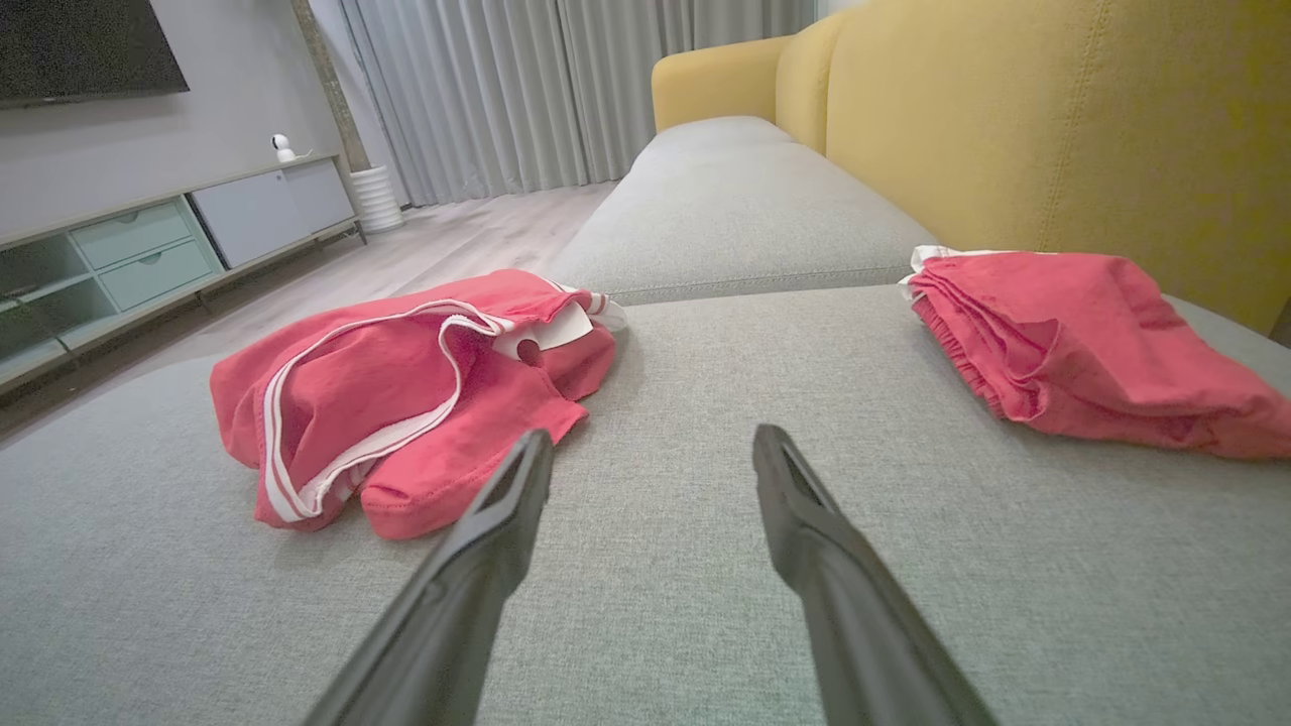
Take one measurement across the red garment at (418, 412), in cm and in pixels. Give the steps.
Real span ≈ 21.3 cm
Opposite edges: (233, 456), (607, 368)
Apparent span = √((607 - 233)² + (456 - 368)²) = 384 px
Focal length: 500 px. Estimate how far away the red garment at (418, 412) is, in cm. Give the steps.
Depth = focal length · real span / apparent span = 500 · 21.3 / 384 = 27.7 cm
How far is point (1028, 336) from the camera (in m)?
0.23
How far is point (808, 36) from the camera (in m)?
1.68
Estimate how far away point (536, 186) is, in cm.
376.5
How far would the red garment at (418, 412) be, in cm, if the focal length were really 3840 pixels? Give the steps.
Depth = focal length · real span / apparent span = 3840 · 21.3 / 384 = 213.0 cm
